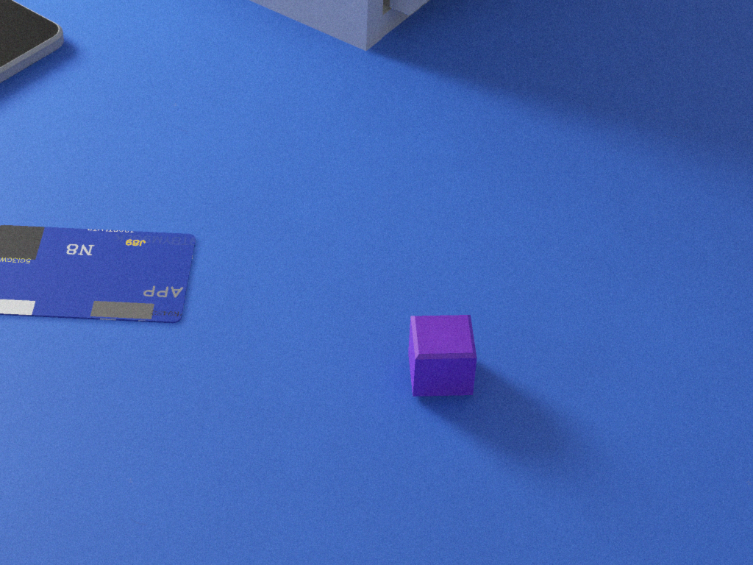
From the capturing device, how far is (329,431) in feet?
1.978

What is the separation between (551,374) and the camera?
0.629 meters

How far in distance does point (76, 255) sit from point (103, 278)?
1.9cm

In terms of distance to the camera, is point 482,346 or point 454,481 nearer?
point 454,481

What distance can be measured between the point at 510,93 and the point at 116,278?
0.725 ft

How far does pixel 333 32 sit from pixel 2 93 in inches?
6.49

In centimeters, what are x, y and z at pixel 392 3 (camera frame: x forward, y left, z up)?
(78.6, -0.8, 13.8)

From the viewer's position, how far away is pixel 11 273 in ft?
2.166

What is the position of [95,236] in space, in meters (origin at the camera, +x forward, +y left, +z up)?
(0.679, 0.120, 0.020)

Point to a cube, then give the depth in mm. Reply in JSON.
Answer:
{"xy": [442, 355], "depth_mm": 602}

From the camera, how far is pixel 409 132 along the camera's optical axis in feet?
2.428

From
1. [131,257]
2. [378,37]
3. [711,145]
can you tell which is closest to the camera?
[131,257]

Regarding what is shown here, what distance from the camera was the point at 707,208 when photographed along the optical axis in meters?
0.706

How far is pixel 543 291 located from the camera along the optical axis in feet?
2.176

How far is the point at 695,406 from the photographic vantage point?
0.618 metres

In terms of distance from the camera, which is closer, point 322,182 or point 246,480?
point 246,480

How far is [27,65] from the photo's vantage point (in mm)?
765

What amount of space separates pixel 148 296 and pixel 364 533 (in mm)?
149
